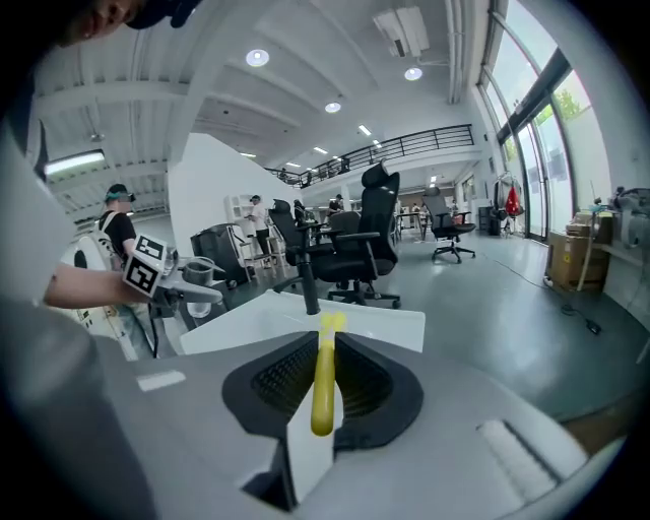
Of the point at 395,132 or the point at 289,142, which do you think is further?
the point at 289,142

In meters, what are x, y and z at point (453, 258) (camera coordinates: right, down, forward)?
(1.834, 0.008, 1.884)

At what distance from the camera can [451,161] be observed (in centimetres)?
359.7

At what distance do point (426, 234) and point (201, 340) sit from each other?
15.289 ft

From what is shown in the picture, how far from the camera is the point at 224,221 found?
3.109m

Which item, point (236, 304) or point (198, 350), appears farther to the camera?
point (236, 304)

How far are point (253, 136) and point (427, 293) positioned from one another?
838.6 centimetres

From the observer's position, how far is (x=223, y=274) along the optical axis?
1.030ft

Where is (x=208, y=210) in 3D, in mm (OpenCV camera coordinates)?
(-2553, -1009, 2719)

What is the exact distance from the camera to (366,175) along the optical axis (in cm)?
115.8

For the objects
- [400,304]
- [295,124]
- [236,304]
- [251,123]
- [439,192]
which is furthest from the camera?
[295,124]

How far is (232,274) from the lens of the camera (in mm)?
2266

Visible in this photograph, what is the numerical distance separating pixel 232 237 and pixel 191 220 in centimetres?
109.0

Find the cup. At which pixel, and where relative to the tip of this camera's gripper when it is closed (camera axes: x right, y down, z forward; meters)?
(199, 272), offset (-0.250, -0.023, 0.147)

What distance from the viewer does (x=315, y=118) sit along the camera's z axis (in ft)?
16.990

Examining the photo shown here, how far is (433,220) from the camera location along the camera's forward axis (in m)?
1.947

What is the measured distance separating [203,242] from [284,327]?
8.417 feet

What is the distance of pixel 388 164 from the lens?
4673mm
